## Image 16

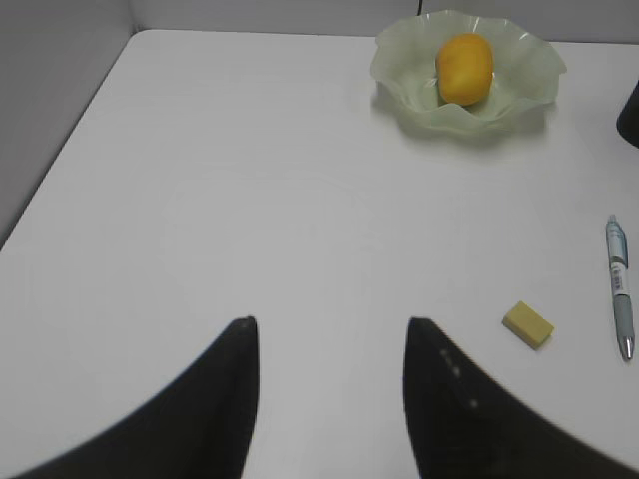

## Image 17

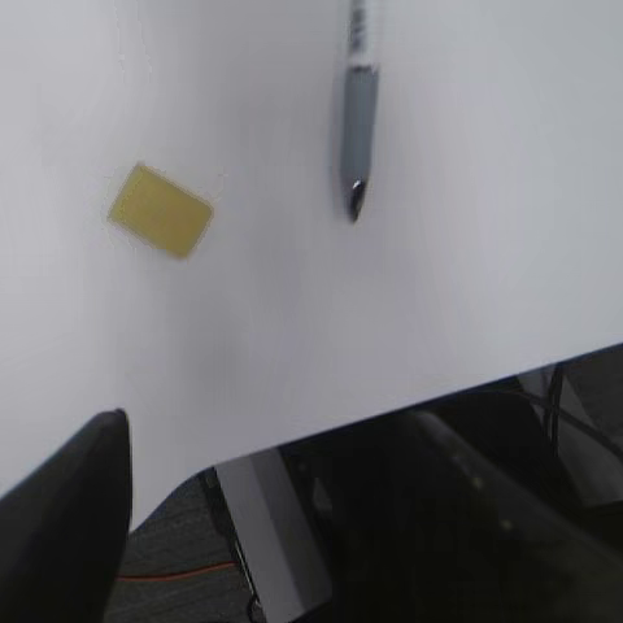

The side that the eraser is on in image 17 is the left.
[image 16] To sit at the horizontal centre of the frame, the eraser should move left.
